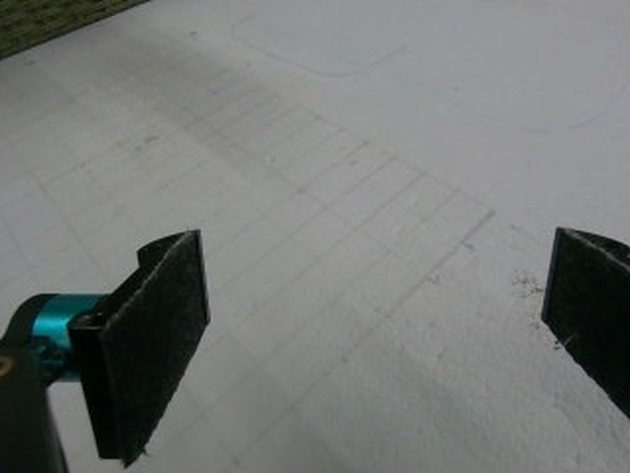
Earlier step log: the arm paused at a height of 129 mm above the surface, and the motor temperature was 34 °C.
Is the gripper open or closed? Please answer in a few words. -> The gripper is open.
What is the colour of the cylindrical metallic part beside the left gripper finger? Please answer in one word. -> Teal
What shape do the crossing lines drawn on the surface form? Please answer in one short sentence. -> The crossing lines form a grid of four-sided cells.
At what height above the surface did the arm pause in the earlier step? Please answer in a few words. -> 129 mm
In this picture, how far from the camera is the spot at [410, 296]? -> 6.5 inches
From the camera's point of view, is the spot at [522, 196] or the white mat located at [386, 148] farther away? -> The white mat located at [386, 148]
